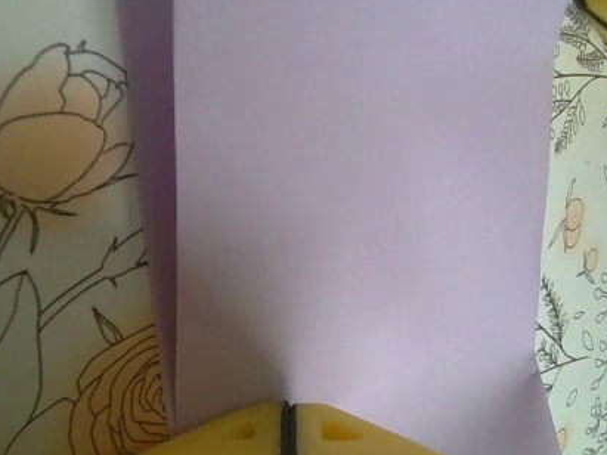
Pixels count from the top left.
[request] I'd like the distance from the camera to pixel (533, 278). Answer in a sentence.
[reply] From the viewpoint of this photo, pixel (533, 278) is 135 mm away.
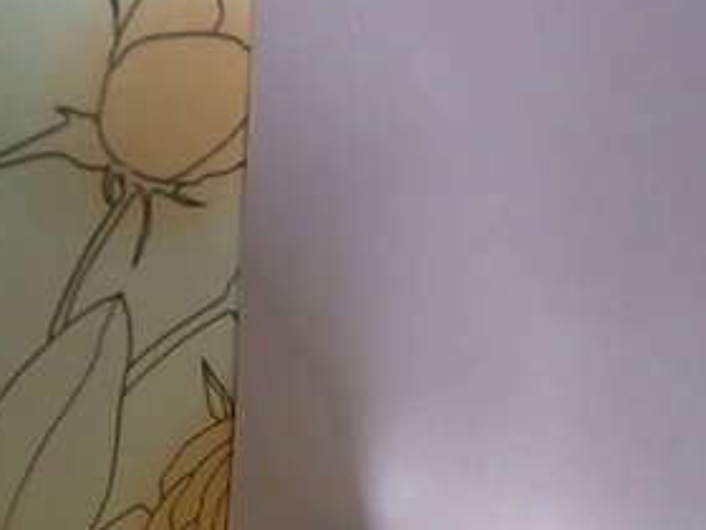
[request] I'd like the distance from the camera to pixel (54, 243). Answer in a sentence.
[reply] From the viewpoint of this photo, pixel (54, 243) is 61 mm away.
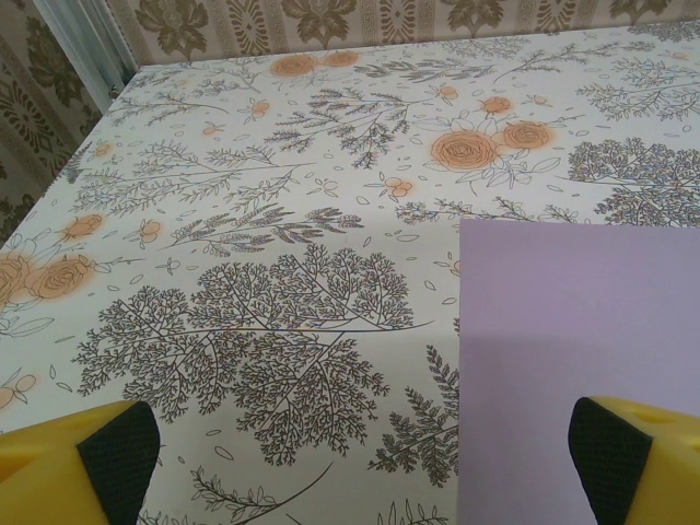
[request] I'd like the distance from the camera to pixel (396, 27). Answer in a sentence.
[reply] From the viewpoint of this photo, pixel (396, 27) is 369 mm away.
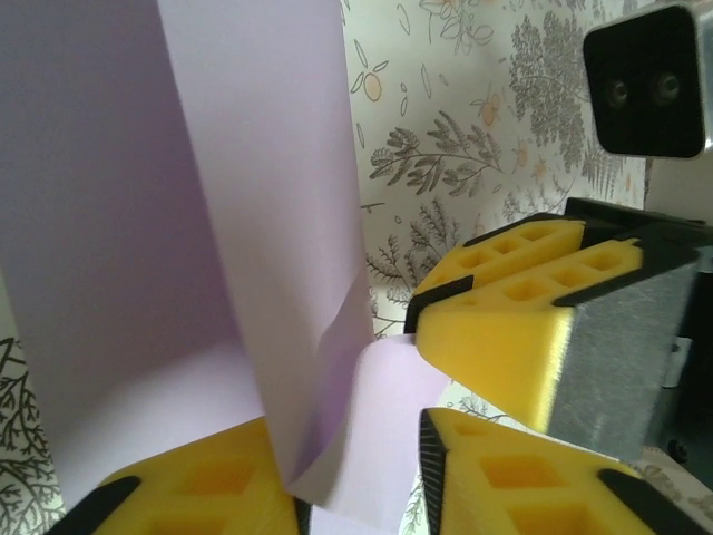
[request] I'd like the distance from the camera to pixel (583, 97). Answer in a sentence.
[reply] From the viewpoint of this photo, pixel (583, 97) is 331 mm away.
